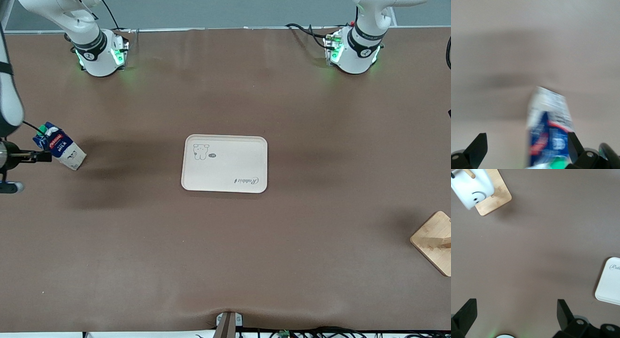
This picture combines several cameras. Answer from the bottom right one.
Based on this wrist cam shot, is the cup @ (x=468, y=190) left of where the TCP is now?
yes

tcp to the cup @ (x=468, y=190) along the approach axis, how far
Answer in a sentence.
The forward offset of the cup @ (x=468, y=190) from the gripper's fingertips along the gripper's pointing direction is 0.171 m.

